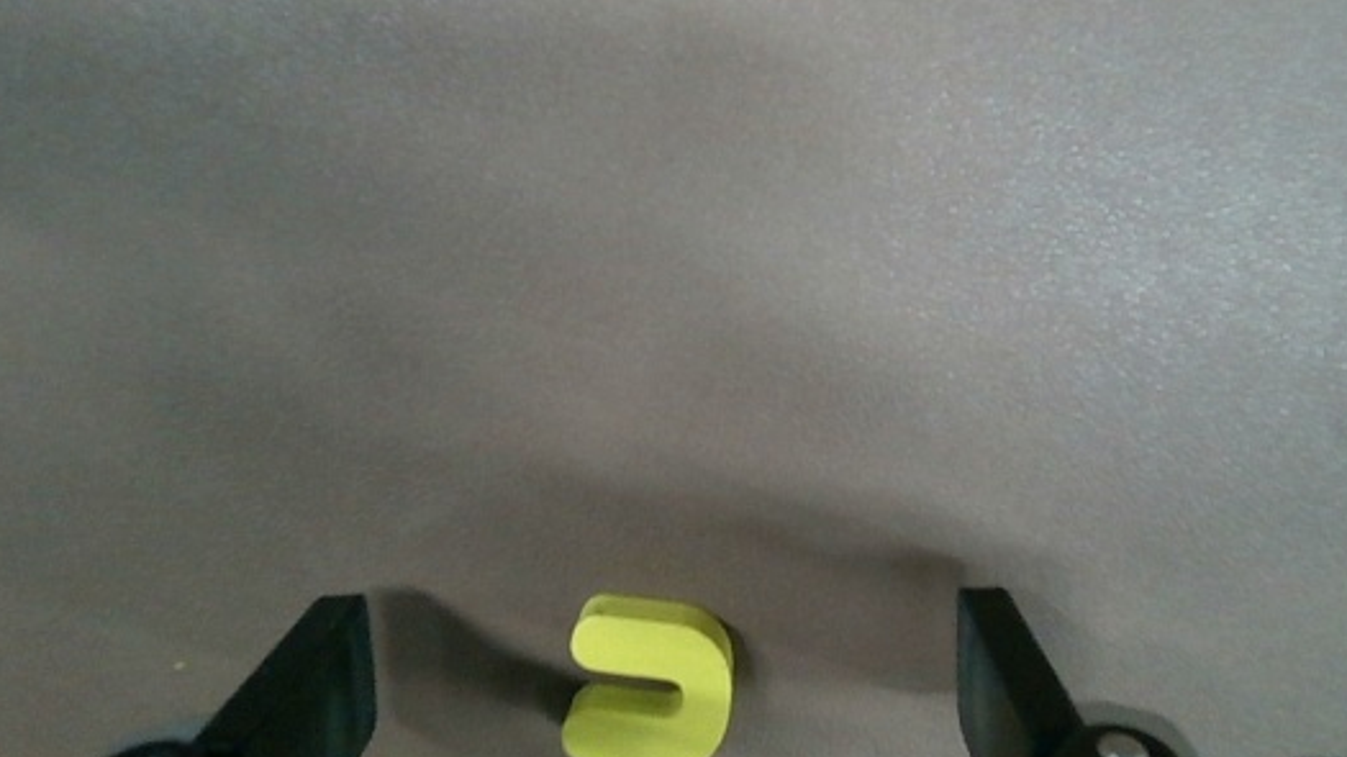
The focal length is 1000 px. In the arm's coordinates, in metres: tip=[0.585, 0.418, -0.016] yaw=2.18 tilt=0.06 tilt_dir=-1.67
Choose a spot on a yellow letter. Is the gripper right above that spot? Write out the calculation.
Yellow letter: pixel (627, 727)
Spot straight below the gripper: (666, 604)
Error right in the picture ≈ -0.003 m
Error up in the picture ≈ -0.010 m
Picture right, in the arm's axes = (cos(yaw), sin(yaw)) = (cos(2.18), sin(2.18)) = (-0.572, 0.820)
Picture up, in the arm's axes = (-sin(yaw), cos(yaw)) = (-0.820, -0.572)
Move = error right * picture right + error up * picture up = -0.003 * (-0.572, 0.820) + (-0.010) * (-0.820, -0.572) = (0.010, 0.003) m
New position = tip + move = (0.585, 0.418) + (0.010, 0.003) = (0.595, 0.421) m
Distance to move = sqrt(0.010^2 + 0.003^2) = 0.010 m
Lined up (within 0.02 m)? 0.010 < 0.02, so yes
